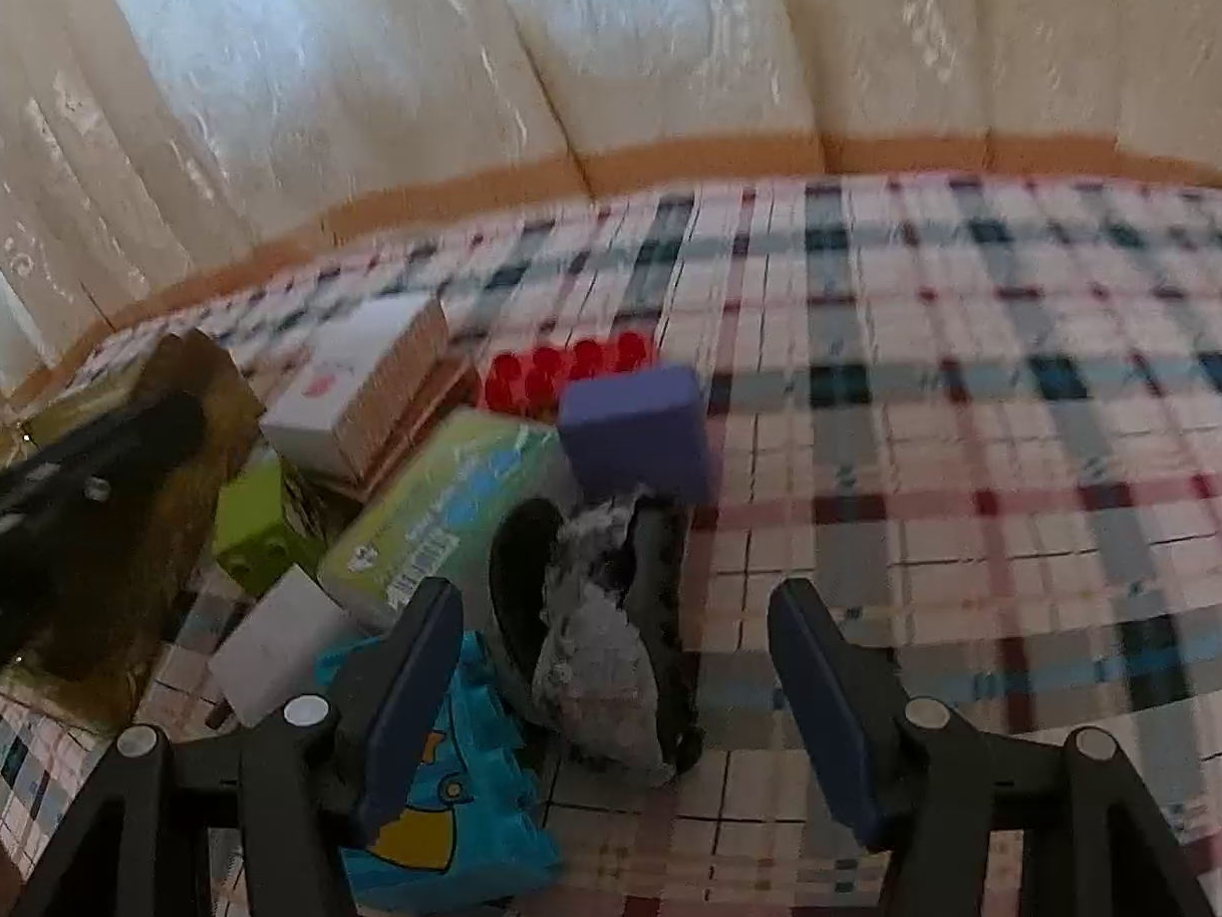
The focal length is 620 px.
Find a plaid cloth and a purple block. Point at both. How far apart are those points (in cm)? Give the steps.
Plaid cloth: pixel (1057, 492), depth ≈ 14.8 cm
Purple block: pixel (636, 441), depth ≈ 16.8 cm
Difference in the image plane ≈ 12.7 cm
Depth difference = 16.8 − 14.8 = 2.0 cm
Distance = √(difference in the image plane² + depth difference²) = √(12.7² + 2.0²) = 12.9 cm
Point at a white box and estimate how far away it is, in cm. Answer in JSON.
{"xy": [355, 391], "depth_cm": 20.0}
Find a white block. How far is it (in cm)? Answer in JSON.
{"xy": [275, 642], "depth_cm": 15.5}
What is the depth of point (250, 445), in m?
0.27
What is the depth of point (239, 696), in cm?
14.2
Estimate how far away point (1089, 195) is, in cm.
25.6
